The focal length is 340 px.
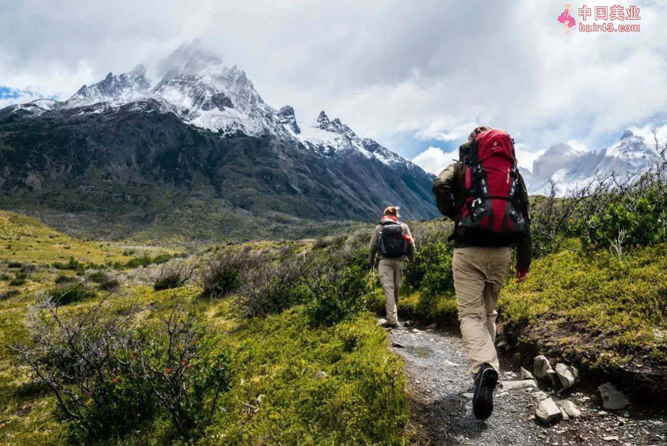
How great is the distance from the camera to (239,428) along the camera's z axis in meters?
3.58

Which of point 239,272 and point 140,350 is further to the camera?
point 239,272

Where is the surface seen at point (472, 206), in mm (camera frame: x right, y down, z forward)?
(1483, -178, 3666)

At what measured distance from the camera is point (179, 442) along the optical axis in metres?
3.61

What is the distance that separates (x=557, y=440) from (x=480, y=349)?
36.7 inches

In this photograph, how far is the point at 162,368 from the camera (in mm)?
4180

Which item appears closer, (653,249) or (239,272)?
(653,249)

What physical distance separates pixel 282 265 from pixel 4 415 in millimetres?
7638

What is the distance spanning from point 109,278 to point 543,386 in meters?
19.8

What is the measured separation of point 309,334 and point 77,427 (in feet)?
10.9

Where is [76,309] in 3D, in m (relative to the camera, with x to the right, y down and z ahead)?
(-8.30, 2.80, 11.08)

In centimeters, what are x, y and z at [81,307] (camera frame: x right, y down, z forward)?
(-825, 275, 1121)

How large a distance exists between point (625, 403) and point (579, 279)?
272 centimetres

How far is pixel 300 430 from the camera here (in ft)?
10.6

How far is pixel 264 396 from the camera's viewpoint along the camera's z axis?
4145mm

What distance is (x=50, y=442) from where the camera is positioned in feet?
13.6

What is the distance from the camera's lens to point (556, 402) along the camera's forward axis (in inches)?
142

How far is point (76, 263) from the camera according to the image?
83.8 ft

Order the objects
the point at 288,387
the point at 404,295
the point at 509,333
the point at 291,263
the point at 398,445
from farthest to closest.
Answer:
the point at 291,263 > the point at 404,295 > the point at 509,333 > the point at 288,387 > the point at 398,445

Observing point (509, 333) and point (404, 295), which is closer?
point (509, 333)

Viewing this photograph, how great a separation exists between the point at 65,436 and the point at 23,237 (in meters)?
42.4

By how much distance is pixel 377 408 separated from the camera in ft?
11.0

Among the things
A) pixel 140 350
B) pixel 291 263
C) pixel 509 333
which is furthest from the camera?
pixel 291 263
